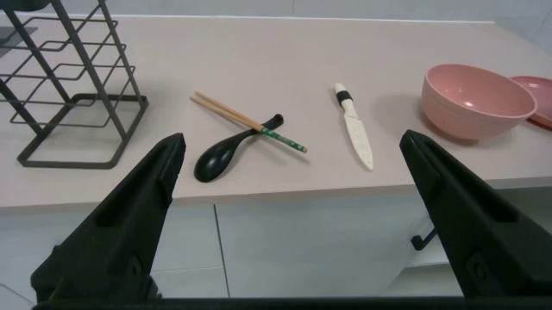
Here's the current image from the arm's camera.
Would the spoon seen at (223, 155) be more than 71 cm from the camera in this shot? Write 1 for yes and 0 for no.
0

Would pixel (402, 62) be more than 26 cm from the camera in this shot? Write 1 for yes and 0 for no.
1

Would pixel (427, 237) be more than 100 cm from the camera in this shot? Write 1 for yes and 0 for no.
0

